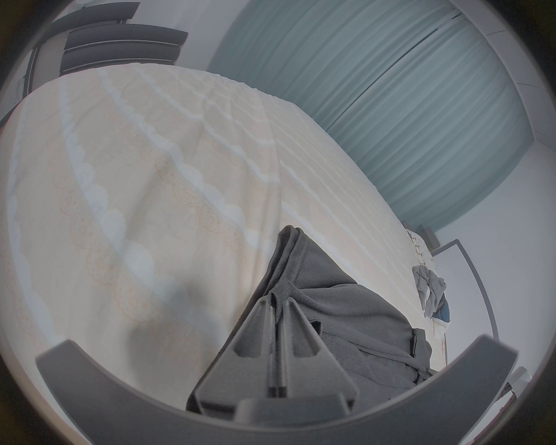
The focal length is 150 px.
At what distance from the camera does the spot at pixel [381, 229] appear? 44.4cm
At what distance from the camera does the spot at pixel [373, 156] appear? 119.3cm
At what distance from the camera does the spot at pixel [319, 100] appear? 109.6cm
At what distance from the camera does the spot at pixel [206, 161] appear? 13.6cm
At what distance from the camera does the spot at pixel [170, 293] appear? 7.0cm
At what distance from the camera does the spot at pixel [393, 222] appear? 75.1cm
